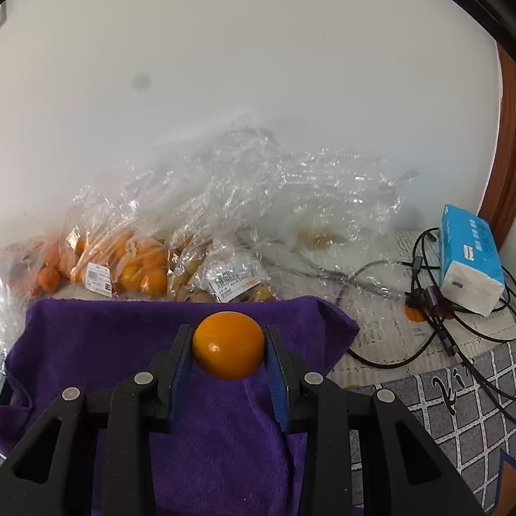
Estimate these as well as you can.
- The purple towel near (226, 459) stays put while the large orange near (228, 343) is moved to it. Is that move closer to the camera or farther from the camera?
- Farther
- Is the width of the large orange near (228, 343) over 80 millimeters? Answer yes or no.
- No
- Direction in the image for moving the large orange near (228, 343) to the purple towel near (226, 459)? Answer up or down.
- Down
